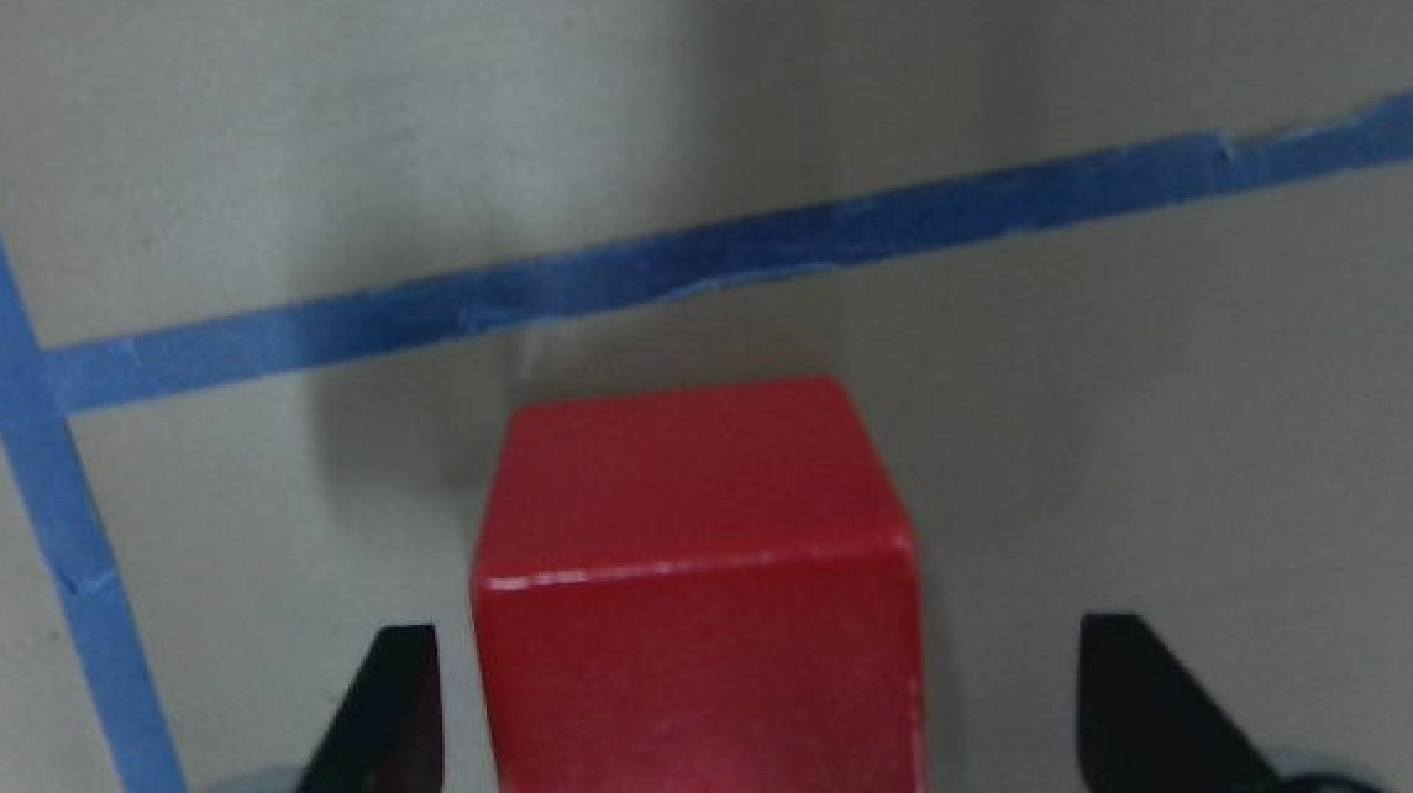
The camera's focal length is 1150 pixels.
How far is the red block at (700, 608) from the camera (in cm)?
12.2
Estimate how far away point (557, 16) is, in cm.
15.4
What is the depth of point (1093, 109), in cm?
16.0
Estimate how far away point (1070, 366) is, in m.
0.169
